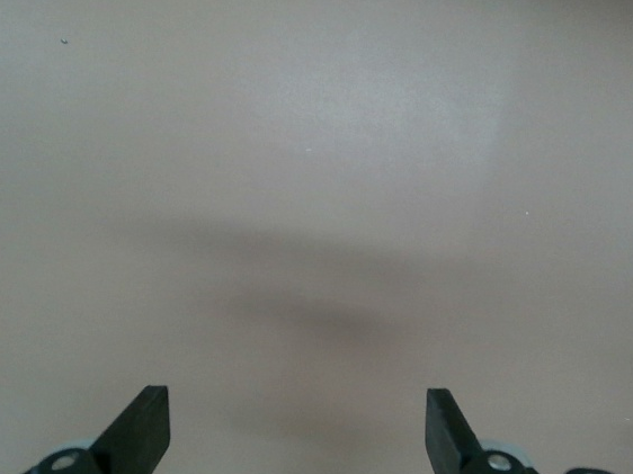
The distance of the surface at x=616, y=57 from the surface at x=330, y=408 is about 54.4 cm.
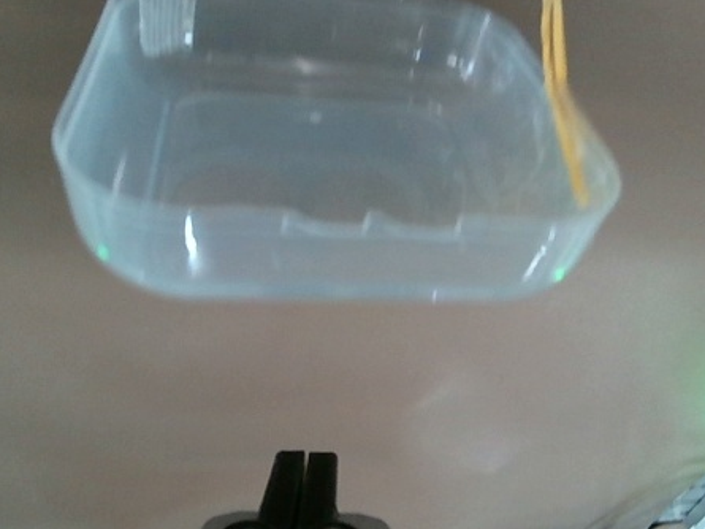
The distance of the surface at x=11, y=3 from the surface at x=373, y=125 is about 12.6 cm.
